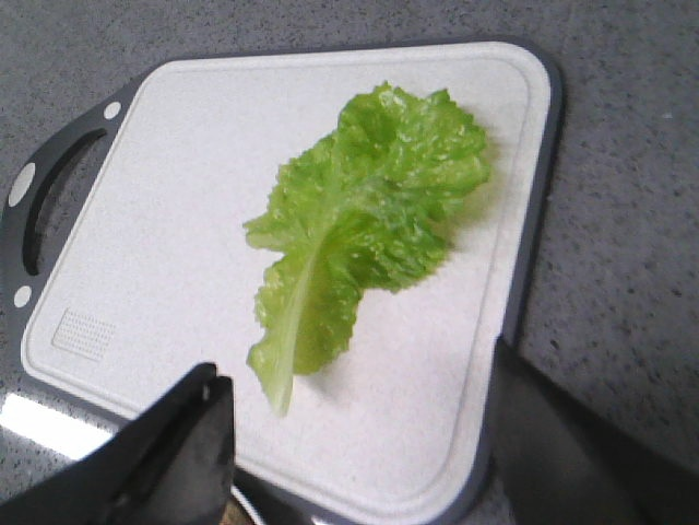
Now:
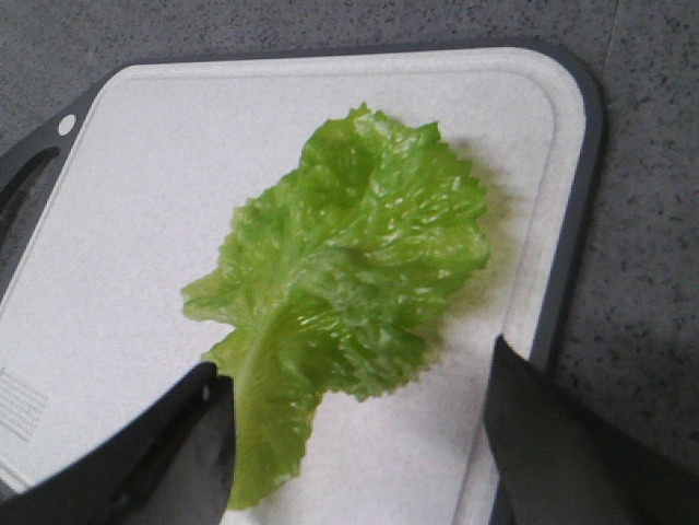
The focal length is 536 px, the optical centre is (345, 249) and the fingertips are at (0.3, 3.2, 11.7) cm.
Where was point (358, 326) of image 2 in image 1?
[398, 226]
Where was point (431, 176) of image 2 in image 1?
[444, 126]
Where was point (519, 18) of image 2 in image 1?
[498, 22]
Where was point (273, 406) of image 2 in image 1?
[326, 301]
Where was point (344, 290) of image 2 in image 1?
[386, 204]
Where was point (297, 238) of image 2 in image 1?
[339, 179]
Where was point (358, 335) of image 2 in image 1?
[392, 243]
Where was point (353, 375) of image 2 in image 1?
[387, 276]
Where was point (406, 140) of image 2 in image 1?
[423, 103]
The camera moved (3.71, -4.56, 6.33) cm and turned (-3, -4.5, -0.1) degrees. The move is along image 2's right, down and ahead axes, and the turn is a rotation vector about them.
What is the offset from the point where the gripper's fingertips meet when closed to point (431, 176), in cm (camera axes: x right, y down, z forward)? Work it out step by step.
In image 1: (444, 126)
Lens distortion: small
Corrected for the turn = (444, 126) rotated by (3, 4.5, 0.1) degrees = (490, 94)
Disparity in y = 94 - 176 = -82 px
Pixels from centre = 94 - 249 = -155 px
Depth = (focal length * move down - pixels from centre * move ahead) / disparity = (536 * (-4.56) - (-155) * 6.33) / (-82) = (-2444.16 - (-981.15)) / (-82) = -1463.01 / (-82) = 17.8 cm
Right of the camera = (x - centre x) * depth / focal length = (431 - 345) * 17.8 / 536 = 2.9 cm
Down from the camera = (y - centre y) * depth / focal length = (176 - 249) * 17.8 / 536 = -2.4 cm
Offset = (right, down, depth) - fingertips = (2.9, -2.4, 17.8) - (0.3, 3.2, 11.7) = (2.6, -5.6, 6.1) cm
Between the fingers? no
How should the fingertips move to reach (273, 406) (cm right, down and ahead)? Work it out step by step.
In image 1: (326, 301)
Lens distortion: small
Corrected for the turn = (326, 301) rotated by (3, 4.5, 0.1) degrees = (368, 273)
Disparity in y = 273 - 406 = -133 px
Pixels from centre = 273 - 249 = 24 px
Depth = (focal length * move down - pixels from centre * move ahead) / disparity = (536 * (-4.56) - 24 * 6.33) / (-133) = (-2444.16 - 151.92) / (-133) = -2596.08 / (-133) = 19.5 cm
Right of the camera = (x - centre x) * depth / focal length = (273 - 345) * 19.5 / 536 = -2.6 cm
Down from the camera = (y - centre y) * depth / focal length = (406 - 249) * 19.5 / 536 = 5.7 cm
Offset = (right, down, depth) - fingertips = (-2.6, 5.7, 19.5) - (0.3, 3.2, 11.7) = (-2.9, 2.5, 7.8) cm
Between the fingers? no
